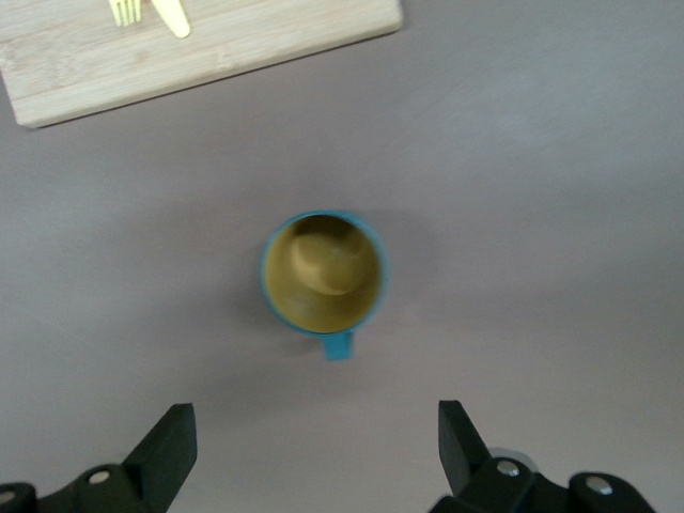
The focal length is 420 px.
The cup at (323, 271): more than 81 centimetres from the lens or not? No
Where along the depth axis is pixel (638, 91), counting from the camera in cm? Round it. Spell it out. Thirty-two centimetres
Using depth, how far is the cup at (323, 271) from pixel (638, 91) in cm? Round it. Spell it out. Twenty-nine centimetres
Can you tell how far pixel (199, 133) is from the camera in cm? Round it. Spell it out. Thirty-five centimetres
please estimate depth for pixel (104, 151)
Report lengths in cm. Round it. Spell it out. Thirty-five centimetres
